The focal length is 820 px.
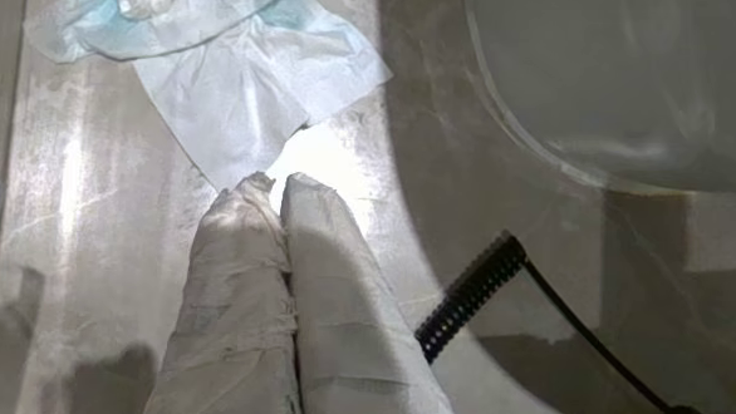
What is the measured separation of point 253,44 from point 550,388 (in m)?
0.353

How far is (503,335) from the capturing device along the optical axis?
0.663 meters

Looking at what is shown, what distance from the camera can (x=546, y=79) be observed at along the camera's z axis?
24.97 inches

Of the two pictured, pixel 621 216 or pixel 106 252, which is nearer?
pixel 106 252

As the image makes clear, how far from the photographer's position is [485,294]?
26.01 inches

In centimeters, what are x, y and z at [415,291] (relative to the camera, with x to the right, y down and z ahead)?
(3.3, 6.5, 65.3)

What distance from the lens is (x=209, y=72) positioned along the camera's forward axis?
629 mm

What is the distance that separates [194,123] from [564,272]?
311 millimetres

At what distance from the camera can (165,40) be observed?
2.049 feet

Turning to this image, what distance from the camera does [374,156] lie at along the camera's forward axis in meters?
0.659

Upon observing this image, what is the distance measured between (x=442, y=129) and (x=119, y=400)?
12.92 inches

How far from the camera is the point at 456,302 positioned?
657 millimetres

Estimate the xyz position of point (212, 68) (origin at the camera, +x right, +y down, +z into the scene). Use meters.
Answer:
(-0.122, -0.109, 0.629)

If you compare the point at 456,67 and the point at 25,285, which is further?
the point at 456,67

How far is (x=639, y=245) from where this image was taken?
690 millimetres

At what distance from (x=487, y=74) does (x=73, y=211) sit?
343 mm

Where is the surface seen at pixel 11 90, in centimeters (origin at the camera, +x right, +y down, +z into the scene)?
(-27.5, -9.2, 59.5)

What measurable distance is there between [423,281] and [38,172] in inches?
12.29

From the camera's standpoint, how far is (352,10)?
2.188ft

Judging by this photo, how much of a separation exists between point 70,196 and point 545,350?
15.27 inches

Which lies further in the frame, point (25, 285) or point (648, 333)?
point (648, 333)
